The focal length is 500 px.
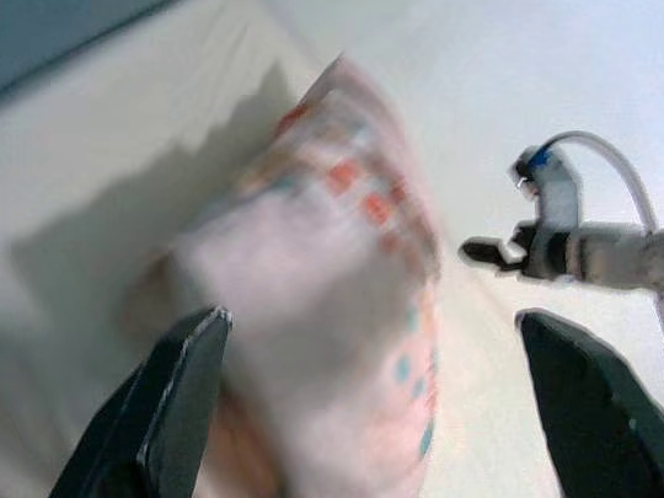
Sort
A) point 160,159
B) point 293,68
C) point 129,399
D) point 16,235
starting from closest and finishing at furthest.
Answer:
point 129,399
point 16,235
point 160,159
point 293,68

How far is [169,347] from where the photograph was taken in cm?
8.8

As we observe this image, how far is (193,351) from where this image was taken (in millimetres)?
90

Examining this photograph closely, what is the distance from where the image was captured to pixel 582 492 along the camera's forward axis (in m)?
0.085

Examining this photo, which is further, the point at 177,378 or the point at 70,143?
the point at 70,143

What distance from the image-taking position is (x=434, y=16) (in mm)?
837

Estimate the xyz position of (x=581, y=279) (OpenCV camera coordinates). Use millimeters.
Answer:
(233, 29, 469)

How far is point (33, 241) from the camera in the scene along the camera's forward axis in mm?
389

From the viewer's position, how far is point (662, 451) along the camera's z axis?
0.069 meters

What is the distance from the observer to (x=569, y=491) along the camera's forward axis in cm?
8.9

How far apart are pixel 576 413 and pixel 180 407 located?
68 mm

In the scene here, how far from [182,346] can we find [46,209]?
38.4 centimetres

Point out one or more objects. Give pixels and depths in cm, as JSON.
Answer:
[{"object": "pillow", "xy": [326, 293], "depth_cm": 39.5}]

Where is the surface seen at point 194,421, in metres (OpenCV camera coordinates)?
(-0.025, 0.032, 0.093)

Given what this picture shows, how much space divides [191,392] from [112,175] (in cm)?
43.6

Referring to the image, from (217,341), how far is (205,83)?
24.90 inches

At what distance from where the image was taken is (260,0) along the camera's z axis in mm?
865

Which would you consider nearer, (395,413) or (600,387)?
(600,387)
